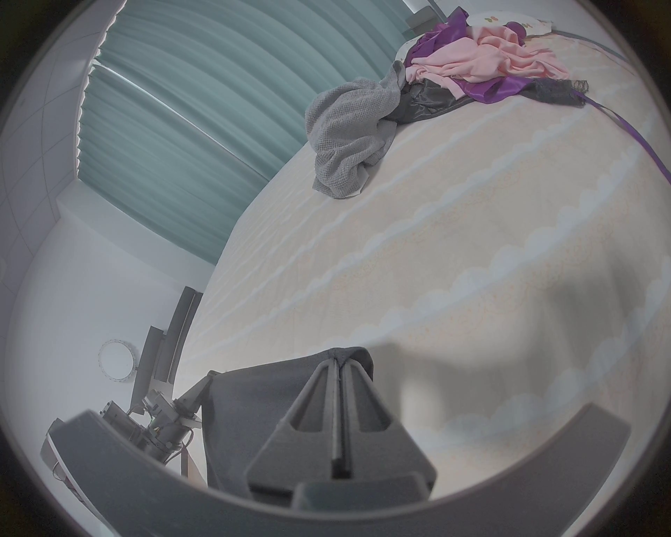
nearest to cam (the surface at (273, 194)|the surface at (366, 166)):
surface at (366, 166)
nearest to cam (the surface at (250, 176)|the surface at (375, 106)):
surface at (375, 106)
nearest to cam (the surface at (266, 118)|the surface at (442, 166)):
surface at (442, 166)
